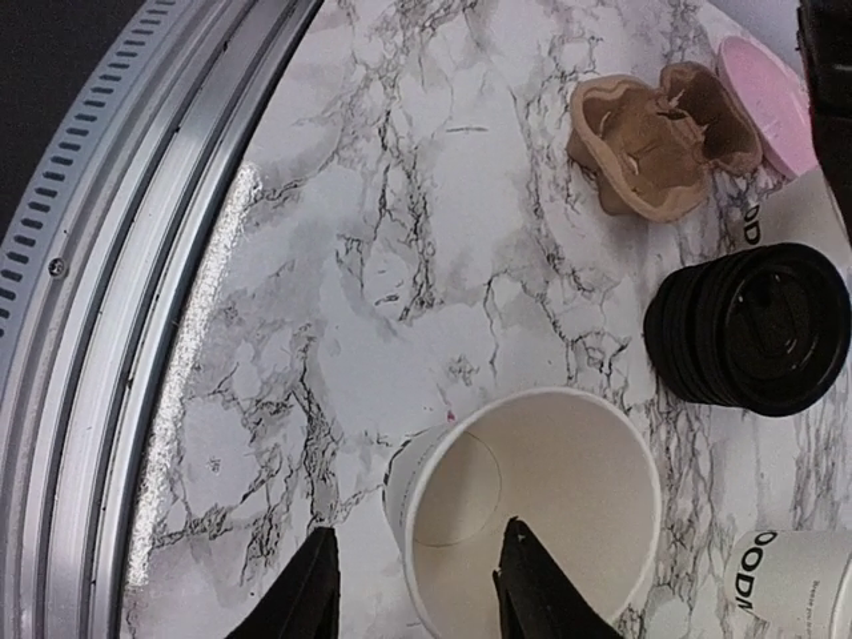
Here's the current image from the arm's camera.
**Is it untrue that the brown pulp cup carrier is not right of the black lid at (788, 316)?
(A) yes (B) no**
(B) no

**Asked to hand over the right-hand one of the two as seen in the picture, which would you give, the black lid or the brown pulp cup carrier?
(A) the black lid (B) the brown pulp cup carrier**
(A) the black lid

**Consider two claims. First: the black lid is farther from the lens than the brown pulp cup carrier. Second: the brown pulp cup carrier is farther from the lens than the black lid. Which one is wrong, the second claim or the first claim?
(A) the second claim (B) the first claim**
(B) the first claim

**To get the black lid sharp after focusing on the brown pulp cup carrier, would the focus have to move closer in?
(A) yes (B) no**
(A) yes

